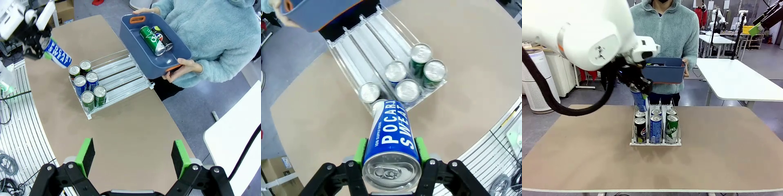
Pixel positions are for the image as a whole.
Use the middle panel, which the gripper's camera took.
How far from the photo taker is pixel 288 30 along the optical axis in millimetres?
1686

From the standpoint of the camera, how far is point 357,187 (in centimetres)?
7.9

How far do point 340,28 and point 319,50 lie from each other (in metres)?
1.28

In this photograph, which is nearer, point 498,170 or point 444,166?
point 444,166

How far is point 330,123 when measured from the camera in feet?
1.58

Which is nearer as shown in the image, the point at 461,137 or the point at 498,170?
the point at 461,137

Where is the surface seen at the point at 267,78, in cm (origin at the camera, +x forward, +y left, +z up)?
(160.8, 185.9, 30.3)

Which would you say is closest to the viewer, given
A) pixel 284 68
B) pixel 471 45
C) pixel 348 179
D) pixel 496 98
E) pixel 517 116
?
pixel 348 179

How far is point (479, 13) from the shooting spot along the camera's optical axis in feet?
1.49

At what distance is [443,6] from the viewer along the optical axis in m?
0.48

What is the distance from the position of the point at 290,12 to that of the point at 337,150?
1.435ft

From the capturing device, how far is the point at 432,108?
443 mm

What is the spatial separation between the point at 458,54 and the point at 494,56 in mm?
150

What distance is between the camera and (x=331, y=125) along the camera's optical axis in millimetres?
480

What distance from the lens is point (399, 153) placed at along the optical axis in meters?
0.10

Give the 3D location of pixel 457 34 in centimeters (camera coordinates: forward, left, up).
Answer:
(45.7, -23.6, 23.3)

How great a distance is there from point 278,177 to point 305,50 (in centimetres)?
155.1
